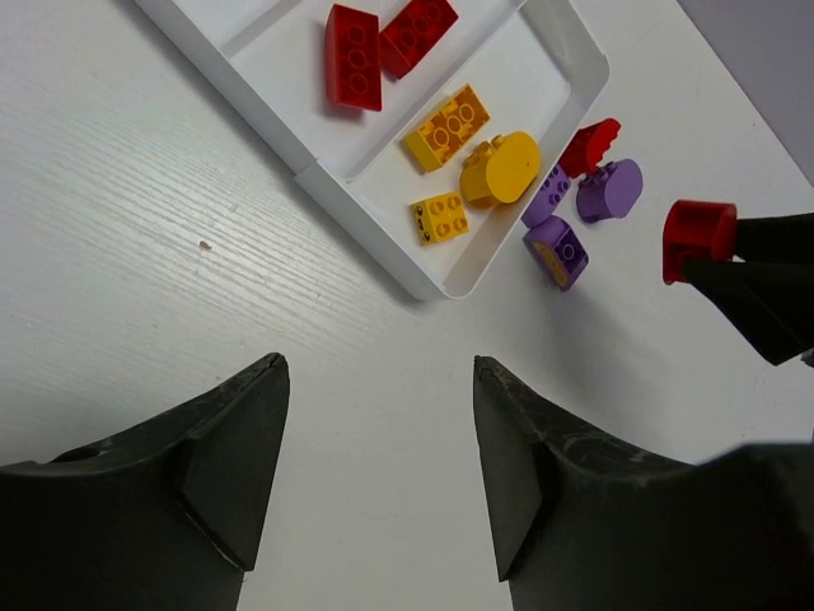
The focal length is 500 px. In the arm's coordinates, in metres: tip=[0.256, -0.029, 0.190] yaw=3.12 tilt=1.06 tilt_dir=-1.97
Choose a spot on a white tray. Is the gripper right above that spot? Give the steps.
White tray: pixel (529, 57)
Where the gripper would land: (227, 352)
Error right in the picture ≈ 0.245 m
Error up in the picture ≈ 0.252 m
Picture right, in the arm's axes = (cos(yaw), sin(yaw)) = (cos(3.12), sin(3.12)) = (-1.000, 0.022)
Picture up, in the arm's axes = (-sin(yaw), cos(yaw)) = (-0.022, -1.000)
Move = error right * picture right + error up * picture up = 0.245 * (-1.000, 0.022) + 0.252 * (-0.022, -1.000) = (-0.251, -0.247) m
New position = tip + move = (0.256, -0.029) + (-0.251, -0.247) = (0.005, -0.276) m
Length of the move = sqrt((-0.251)^2 + (-0.247)^2) = 0.352 m
Lined up (within 0.02 m)? 0.352 >= 0.02, so no
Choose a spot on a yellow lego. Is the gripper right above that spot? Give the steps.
Yellow lego: pixel (453, 126)
Where the gripper would land: (227, 352)
Error right in the picture ≈ 0.151 m
Error up in the picture ≈ 0.165 m
Picture right, in the arm's axes = (cos(yaw), sin(yaw)) = (cos(3.12), sin(3.12)) = (-1.000, 0.022)
Picture up, in the arm's axes = (-sin(yaw), cos(yaw)) = (-0.022, -1.000)
Move = error right * picture right + error up * picture up = 0.151 * (-1.000, 0.022) + 0.165 * (-0.022, -1.000) = (-0.155, -0.162) m
New position = tip + move = (0.256, -0.029) + (-0.155, -0.162) = (0.101, -0.191) m
Length of the move = sqrt((-0.155)^2 + (-0.162)^2) = 0.224 m
Lined up (within 0.02 m)? 0.224 >= 0.02, so no
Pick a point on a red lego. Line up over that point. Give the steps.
Red lego: pixel (351, 32)
Where the gripper would land: (227, 352)
Error right in the picture ≈ 0.065 m
Error up in the picture ≈ 0.205 m
Picture right, in the arm's axes = (cos(yaw), sin(yaw)) = (cos(3.12), sin(3.12)) = (-1.000, 0.022)
Picture up, in the arm's axes = (-sin(yaw), cos(yaw)) = (-0.022, -1.000)
Move = error right * picture right + error up * picture up = 0.065 * (-1.000, 0.022) + 0.205 * (-0.022, -1.000) = (-0.070, -0.204) m
New position = tip + move = (0.256, -0.029) + (-0.070, -0.204) = (0.186, -0.233) m
Length of the move = sqrt((-0.070)^2 + (-0.204)^2) = 0.216 m
Lined up to begin with (within 0.02 m)? 0.216 >= 0.02, so no
